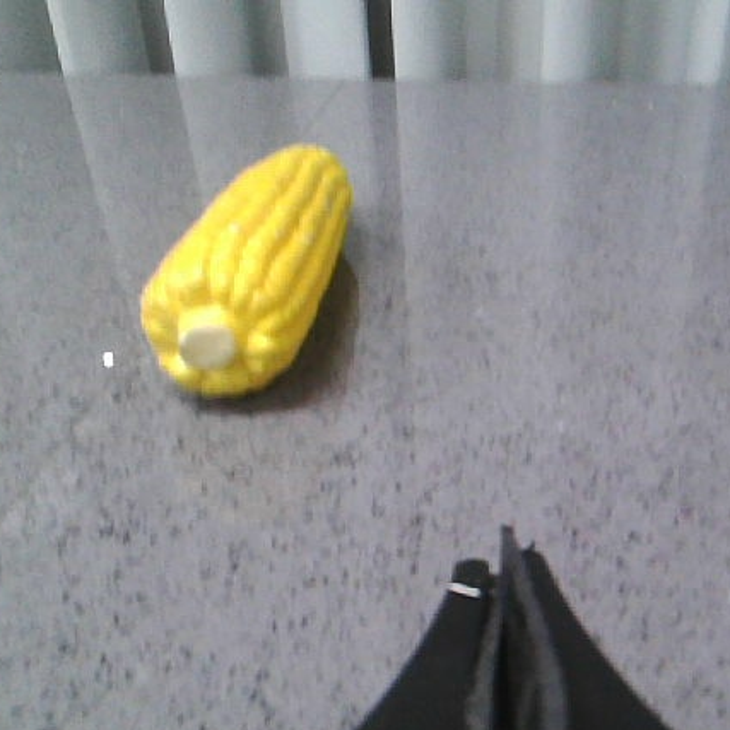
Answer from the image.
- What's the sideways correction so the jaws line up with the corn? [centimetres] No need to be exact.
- Maybe 7 centimeters left.
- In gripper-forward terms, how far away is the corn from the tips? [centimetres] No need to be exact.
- I'd say 15 centimeters.
